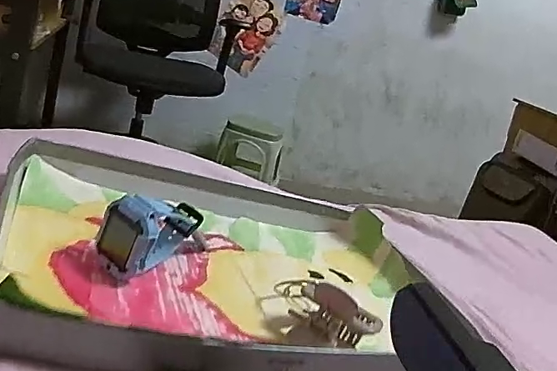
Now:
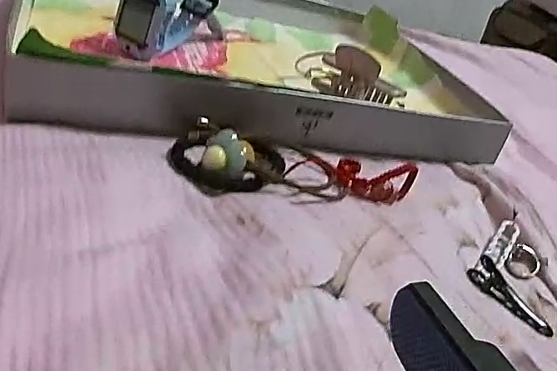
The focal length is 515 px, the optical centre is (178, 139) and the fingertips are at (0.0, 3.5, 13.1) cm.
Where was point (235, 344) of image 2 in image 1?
out of view
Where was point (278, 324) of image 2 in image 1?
out of view
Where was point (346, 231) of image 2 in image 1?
out of view
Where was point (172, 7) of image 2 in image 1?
[155, 234]
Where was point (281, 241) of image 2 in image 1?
out of view
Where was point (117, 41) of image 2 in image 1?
[99, 257]
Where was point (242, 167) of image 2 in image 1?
out of view
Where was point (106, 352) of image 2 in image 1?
out of view
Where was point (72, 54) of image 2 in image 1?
[49, 301]
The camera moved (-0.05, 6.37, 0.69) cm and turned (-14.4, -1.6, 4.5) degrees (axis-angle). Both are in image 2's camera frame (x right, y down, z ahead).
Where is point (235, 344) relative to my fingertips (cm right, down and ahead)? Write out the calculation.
In image 1: out of view, so can't triangulate
Estimated depth ≈ 13.3 cm
Right of the camera ≈ 1.6 cm
Down from the camera ≈ 5.6 cm
Offset = (right, down, depth) - fingertips = (1.6, 5.6, 13.3) - (0.0, 3.5, 13.1) = (1.6, 2.1, 0.2) cm
Would the fingertips close on that exact spot? no
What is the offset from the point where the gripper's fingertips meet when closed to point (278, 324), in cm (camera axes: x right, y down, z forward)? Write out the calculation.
In image 1: out of view, so can't triangulate
Estimated depth ≈ 14.1 cm
Right of the camera ≈ 2.9 cm
Down from the camera ≈ 5.4 cm
Offset = (right, down, depth) - fingertips = (2.9, 5.4, 14.1) - (0.0, 3.5, 13.1) = (2.9, 1.9, 1.0) cm
Would the fingertips close on that exact spot? no
